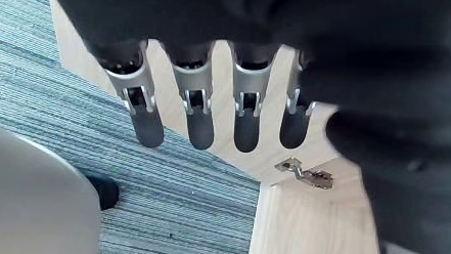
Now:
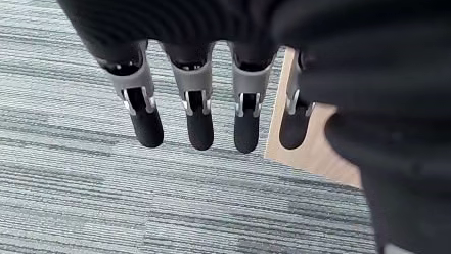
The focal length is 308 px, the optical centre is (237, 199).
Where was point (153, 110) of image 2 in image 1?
on the gripper
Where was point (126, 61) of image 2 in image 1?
on the gripper
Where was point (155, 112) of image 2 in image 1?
on the gripper
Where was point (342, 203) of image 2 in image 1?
hidden
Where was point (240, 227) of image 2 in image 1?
[34, 130]
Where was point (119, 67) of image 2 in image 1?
on the gripper
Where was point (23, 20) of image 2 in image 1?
out of view
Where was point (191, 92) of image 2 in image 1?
on the gripper
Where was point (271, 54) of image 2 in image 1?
on the gripper
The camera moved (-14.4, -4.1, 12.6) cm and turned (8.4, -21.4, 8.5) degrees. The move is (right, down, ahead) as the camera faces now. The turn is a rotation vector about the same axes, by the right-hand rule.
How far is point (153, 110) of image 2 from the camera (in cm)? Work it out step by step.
Match in image 1: it moves with the camera, so can't triangulate
Estimated depth ≈ 14.1 cm
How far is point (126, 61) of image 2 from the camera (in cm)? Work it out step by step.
Match in image 1: it moves with the camera, so can't triangulate
Estimated depth ≈ 10.0 cm
